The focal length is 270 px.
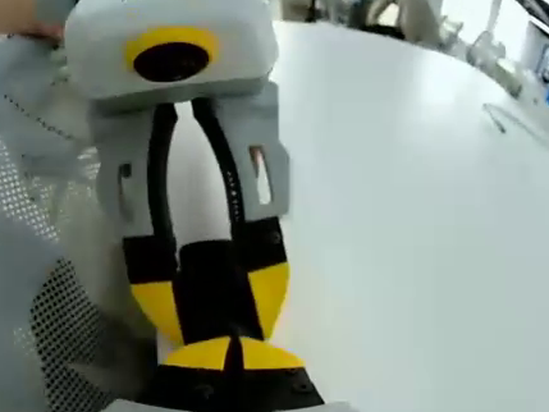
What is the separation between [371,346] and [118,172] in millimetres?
173

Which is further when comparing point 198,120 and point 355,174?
point 355,174

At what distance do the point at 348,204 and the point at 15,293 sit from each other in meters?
0.249

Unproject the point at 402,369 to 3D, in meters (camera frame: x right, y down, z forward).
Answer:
(0.086, 0.102, 0.137)

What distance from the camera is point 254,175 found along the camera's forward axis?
0.415ft

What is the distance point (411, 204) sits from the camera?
0.742 ft

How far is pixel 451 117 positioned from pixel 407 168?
222 millimetres

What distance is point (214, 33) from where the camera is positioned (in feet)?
0.213

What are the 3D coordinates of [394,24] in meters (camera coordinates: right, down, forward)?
(0.986, -1.356, 1.593)

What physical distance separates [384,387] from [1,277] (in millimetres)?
243

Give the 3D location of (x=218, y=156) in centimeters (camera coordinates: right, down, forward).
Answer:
(-2.7, -2.4, 12.8)

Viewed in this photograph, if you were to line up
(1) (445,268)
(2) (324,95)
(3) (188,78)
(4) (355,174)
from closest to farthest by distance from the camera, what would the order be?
(3) (188,78)
(1) (445,268)
(4) (355,174)
(2) (324,95)

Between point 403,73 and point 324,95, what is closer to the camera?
point 324,95

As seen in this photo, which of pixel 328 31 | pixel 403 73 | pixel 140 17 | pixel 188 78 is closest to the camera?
pixel 140 17

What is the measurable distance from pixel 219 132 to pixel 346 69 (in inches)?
14.78

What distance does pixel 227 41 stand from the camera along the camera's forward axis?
7.0 centimetres

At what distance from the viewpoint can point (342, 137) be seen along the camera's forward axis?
0.273 metres

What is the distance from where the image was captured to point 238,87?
11.4 cm

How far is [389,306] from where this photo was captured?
0.164 m

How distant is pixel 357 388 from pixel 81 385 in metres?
0.169

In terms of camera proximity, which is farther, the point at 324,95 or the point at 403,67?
the point at 403,67

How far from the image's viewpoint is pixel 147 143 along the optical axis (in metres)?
0.113

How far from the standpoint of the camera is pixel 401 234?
0.665ft
